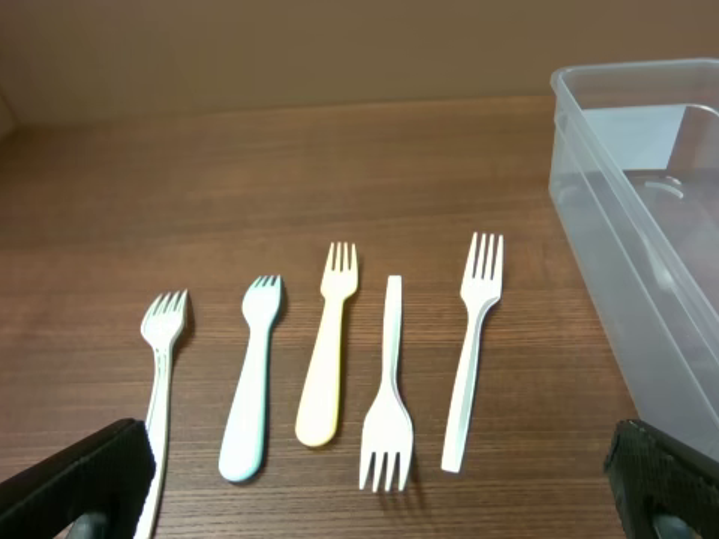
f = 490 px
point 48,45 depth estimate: 59.3cm.
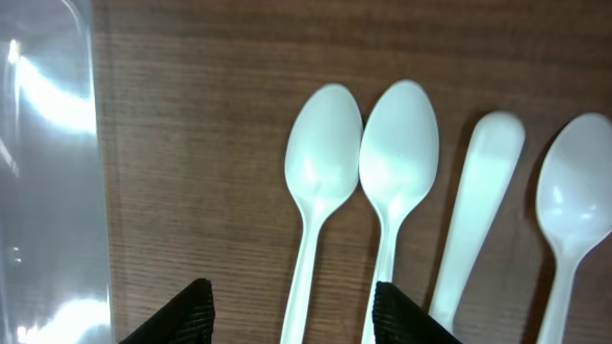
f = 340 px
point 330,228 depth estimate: 17.1cm.
